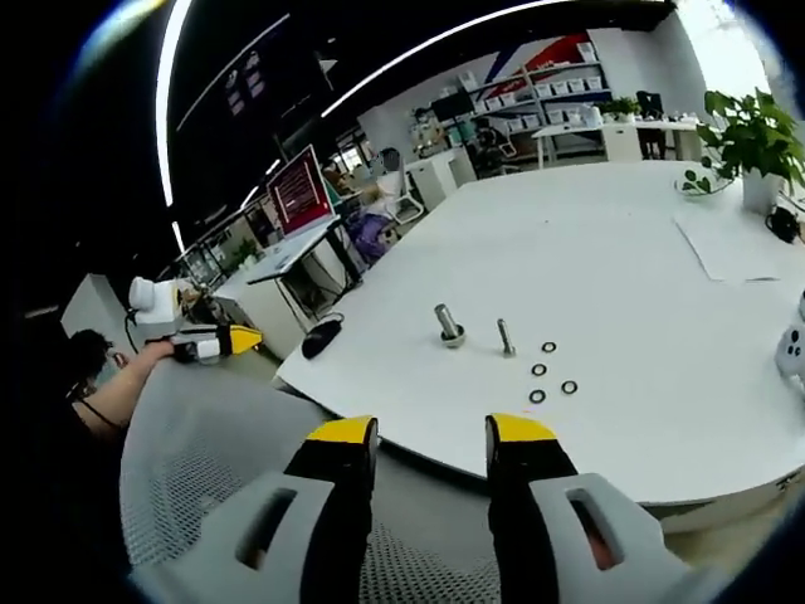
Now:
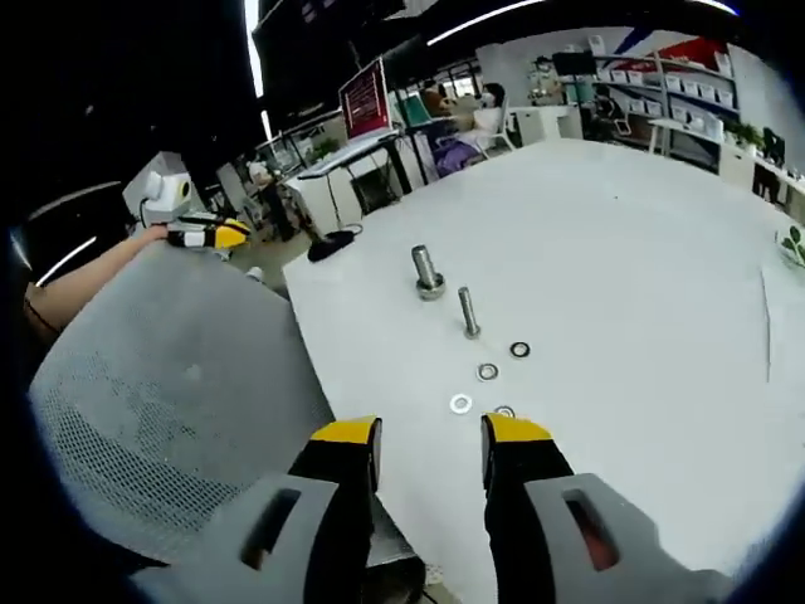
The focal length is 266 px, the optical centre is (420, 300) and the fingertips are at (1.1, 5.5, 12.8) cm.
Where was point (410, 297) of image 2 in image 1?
[436, 351]
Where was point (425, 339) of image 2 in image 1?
[470, 376]
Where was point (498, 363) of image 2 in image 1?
[542, 361]
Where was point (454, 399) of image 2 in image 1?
[529, 396]
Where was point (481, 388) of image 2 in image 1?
[540, 382]
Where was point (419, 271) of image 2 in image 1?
[444, 326]
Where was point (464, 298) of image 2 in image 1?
[502, 328]
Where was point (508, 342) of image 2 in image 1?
[540, 346]
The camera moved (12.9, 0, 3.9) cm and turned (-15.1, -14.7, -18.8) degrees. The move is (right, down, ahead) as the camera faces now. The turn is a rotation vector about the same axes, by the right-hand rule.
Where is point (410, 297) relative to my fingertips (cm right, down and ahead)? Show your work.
In image 1: (436, 351)
Lens distortion: small
With the camera's turn undone = (436, 351) rotated by (15.1, 14.7, 18.8) degrees = (499, 296)
Parallax in x = 499 - 410 = 89 px
Pixels from centre = 499 - 420 = 79 px
Depth = (focal length * move right - pixels from centre * move ahead) / parallax = (266 * 12.9 - 79 * 3.9) / 89 = (3431.4 - 308.1) / 89 = 3123.3 / 89 = 35.1 cm
Right of the camera = (x - centre x) * depth / focal length = (410 - 420) * 35.1 / 266 = -1.3 cm
Down from the camera = (y - centre y) * depth / focal length = (297 - 300) * 35.1 / 266 = -0.4 cm
From the fingertips = (right, down, depth) - fingertips = (-1.3, -0.4, 35.1) - (1.1, 5.5, 12.8) = (-2.4, -5.9, 22.3) cm
Between the fingers? no
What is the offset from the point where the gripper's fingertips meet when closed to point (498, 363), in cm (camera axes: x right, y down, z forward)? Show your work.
In image 1: (542, 361)
Lens distortion: small
With the camera's turn undone = (542, 361) rotated by (15.1, 14.7, 18.8) degrees = (609, 346)
Parallax in x = 609 - 498 = 111 px
Pixels from centre = 609 - 420 = 189 px
Depth = (focal length * move right - pixels from centre * move ahead) / parallax = (266 * 12.9 - 189 * 3.9) / 111 = (3431.4 - 737.1) / 111 = 2694.3 / 111 = 24.3 cm
Right of the camera: about 7.5 cm
Down from the camera: about 6.0 cm
From the fingertips = (right, down, depth) - fingertips = (7.5, 6.0, 24.3) - (1.1, 5.5, 12.8) = (6.4, 0.5, 11.5) cm
Between the fingers? no
